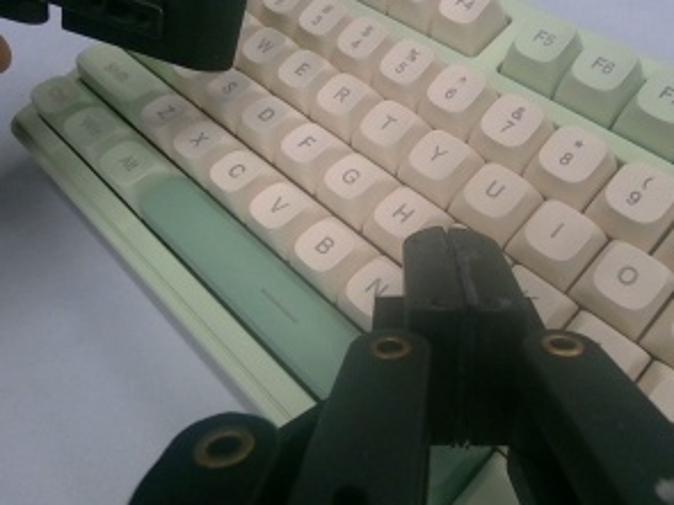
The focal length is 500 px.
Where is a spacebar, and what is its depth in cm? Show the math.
Pixel: (298, 325)
Edge pixels: (224, 305), (273, 254)
Apparent size = sqrt((273 - 224)**2 + (305 - 254)**2) = 71 px
Physical size ~ 1.8 cm
Distance from the camera = focal length * physical size / apparent size = 500 * 1.8 / 71 = 12.7 cm
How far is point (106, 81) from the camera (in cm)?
16.3
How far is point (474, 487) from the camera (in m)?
0.097
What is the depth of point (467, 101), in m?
0.134
